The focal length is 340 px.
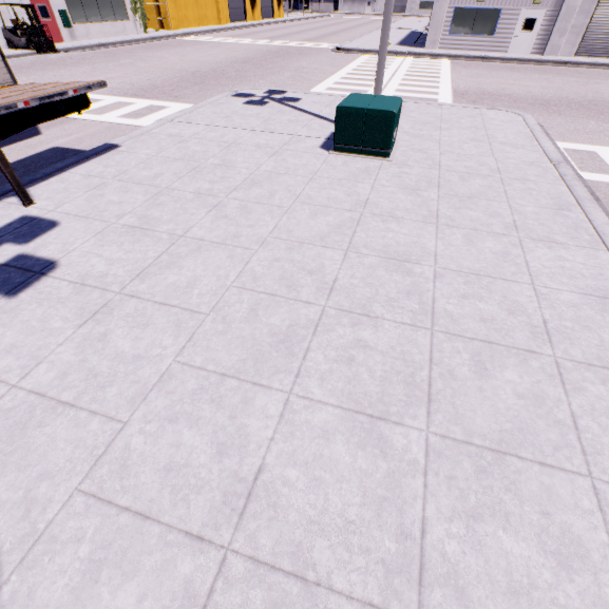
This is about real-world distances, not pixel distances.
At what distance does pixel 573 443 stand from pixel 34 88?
33.0ft

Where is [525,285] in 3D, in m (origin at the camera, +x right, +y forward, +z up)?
(2.90, 4.37, 0.25)

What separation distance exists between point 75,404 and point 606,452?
459cm

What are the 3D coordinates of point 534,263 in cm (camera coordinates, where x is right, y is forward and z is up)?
(328, 474, 59)

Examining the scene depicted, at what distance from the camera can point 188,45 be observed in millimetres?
25719

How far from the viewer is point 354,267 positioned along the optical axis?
182 inches

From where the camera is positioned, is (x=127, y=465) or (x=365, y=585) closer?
(x=365, y=585)

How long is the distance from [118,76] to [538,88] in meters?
20.0

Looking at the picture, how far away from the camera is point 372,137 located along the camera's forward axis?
7459 millimetres

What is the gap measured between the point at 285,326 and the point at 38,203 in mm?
5326

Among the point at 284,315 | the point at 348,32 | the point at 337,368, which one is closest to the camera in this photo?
the point at 337,368

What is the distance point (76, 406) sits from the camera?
3.09 metres

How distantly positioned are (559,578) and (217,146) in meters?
9.11

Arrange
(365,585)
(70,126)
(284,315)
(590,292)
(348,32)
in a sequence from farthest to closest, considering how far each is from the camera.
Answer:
(348,32) → (70,126) → (590,292) → (284,315) → (365,585)

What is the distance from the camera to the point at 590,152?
29.6 feet

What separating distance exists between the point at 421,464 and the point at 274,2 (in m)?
68.6

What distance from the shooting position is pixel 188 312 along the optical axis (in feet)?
13.1

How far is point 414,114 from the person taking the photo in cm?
1068

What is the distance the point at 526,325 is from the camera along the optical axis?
12.6ft

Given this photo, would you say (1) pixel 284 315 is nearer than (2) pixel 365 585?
No

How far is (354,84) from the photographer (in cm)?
1547

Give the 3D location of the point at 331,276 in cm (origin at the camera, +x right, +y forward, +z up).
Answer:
(37, 449, 38)
